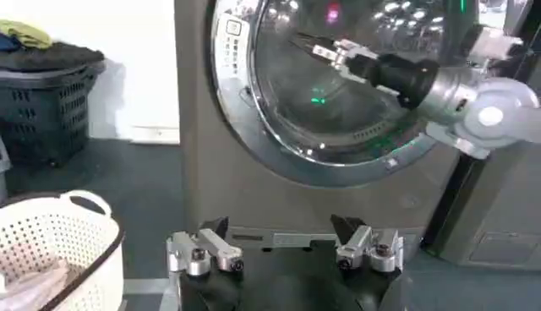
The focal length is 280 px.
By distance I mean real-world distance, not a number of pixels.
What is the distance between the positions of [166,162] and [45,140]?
16.32 inches

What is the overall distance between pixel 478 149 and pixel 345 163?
271mm

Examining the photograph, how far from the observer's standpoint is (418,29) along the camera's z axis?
560 millimetres

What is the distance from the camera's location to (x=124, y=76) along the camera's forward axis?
1.17 m

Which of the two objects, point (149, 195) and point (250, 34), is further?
point (149, 195)

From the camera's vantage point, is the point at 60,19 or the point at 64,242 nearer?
the point at 64,242

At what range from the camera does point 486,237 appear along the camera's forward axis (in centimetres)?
75.6

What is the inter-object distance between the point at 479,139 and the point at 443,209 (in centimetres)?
50.8

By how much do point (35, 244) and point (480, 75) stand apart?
0.86m

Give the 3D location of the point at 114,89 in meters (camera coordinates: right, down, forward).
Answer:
(-0.658, -0.284, 1.184)

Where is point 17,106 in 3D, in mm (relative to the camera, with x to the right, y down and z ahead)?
(-816, -158, 900)

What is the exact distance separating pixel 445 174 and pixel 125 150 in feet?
3.94

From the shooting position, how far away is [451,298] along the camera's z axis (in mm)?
710

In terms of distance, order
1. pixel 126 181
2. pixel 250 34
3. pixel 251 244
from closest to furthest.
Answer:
pixel 250 34 < pixel 251 244 < pixel 126 181

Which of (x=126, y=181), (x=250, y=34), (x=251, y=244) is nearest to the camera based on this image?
(x=250, y=34)

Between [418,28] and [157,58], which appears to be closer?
[418,28]

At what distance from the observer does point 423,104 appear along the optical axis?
355 millimetres

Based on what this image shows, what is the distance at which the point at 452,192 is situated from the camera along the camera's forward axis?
0.76 meters

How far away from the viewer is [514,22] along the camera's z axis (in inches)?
21.30

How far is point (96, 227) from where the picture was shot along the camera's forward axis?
0.57 metres

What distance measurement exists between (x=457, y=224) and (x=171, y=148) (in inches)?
44.29

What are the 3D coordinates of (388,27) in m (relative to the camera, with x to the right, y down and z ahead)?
(0.241, -0.259, 0.559)

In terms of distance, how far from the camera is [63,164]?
3.472 feet
